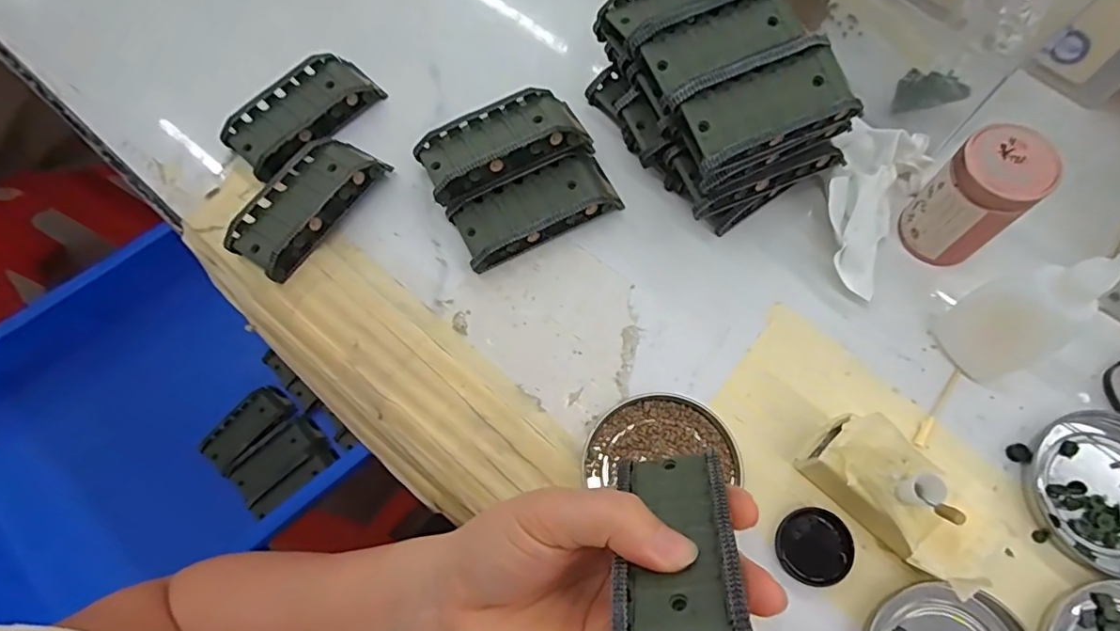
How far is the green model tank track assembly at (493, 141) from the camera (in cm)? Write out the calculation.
Edge pixels: (427, 174), (574, 114)
Real span ≈ 9.6 cm
Span in the image = √((574 - 427)² + (174 - 114)²) = 159 px
Focal length ≈ 540 px
Depth = focal length × real span / span in the image = 540 × 9.6 / 159 = 32.6 cm
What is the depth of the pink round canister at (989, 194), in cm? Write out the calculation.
Edge pixels: (906, 249), (1047, 139)
Real span ≈ 9.5 cm
Span in the image = √((1047 - 906)² + (249 - 139)²) = 179 px
Depth = focal length × real span / span in the image = 540 × 9.5 / 179 = 28.7 cm
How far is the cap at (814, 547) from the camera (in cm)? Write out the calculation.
Edge pixels: (774, 545), (854, 545)
Real span ≈ 3.9 cm
Span in the image = 854 - 774 = 80 px
Depth = focal length × real span / span in the image = 540 × 3.9 / 80 = 26.3 cm
